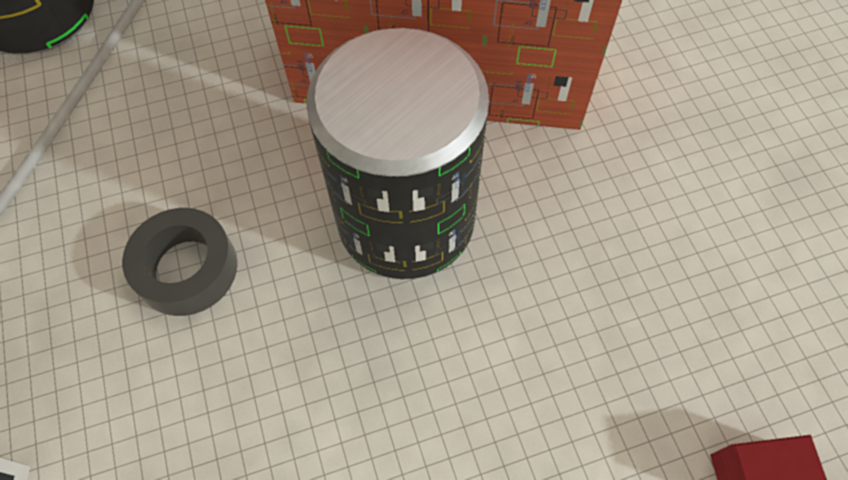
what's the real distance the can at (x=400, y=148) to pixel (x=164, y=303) 15.2 cm
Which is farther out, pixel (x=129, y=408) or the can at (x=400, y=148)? pixel (x=129, y=408)
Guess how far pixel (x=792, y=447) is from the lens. 29.6 cm
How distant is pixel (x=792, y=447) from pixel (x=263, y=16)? 37.7 cm
